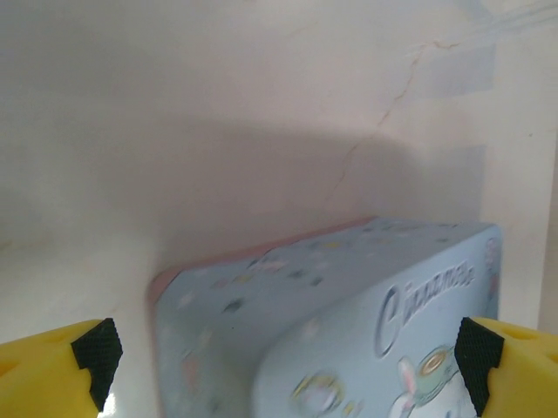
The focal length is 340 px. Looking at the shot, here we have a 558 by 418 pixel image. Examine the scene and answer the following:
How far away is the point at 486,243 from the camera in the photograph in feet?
0.56

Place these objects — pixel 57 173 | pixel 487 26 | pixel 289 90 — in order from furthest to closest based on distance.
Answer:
pixel 487 26 → pixel 289 90 → pixel 57 173

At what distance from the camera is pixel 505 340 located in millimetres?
75

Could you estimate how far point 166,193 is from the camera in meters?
0.14

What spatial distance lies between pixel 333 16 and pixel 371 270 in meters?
0.15

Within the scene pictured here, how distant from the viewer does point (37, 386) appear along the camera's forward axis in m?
0.07

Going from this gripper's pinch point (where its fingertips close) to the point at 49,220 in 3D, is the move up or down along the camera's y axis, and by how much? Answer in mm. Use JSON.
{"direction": "up", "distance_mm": 31}

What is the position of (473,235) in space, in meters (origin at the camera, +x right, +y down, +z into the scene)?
(0.092, 0.013, 0.161)

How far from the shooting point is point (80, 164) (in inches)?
4.69

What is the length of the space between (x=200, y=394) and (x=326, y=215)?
0.12 meters

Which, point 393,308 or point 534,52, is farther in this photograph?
point 534,52

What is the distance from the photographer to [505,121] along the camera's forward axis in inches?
15.80

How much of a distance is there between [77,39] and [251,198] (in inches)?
3.64

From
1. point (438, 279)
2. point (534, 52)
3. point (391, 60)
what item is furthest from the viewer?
point (534, 52)

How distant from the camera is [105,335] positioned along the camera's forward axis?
8.9 centimetres

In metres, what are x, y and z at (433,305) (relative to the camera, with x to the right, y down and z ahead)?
(0.062, 0.039, 0.138)

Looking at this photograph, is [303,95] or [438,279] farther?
[303,95]

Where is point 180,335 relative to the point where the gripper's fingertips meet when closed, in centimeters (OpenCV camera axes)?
(-3.6, 1.0, 2.6)

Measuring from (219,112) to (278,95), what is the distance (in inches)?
1.46

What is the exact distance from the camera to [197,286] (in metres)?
0.13

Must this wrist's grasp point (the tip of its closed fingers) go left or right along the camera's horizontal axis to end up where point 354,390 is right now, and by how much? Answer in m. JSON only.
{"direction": "right", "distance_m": 0.022}

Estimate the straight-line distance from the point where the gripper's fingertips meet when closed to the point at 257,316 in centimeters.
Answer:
1.0

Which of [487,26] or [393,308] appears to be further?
[487,26]

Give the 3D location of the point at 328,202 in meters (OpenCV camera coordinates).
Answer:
(0.029, -0.004, 0.205)

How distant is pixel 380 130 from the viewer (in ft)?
0.77

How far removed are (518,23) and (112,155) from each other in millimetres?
491

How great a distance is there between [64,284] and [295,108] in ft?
0.43
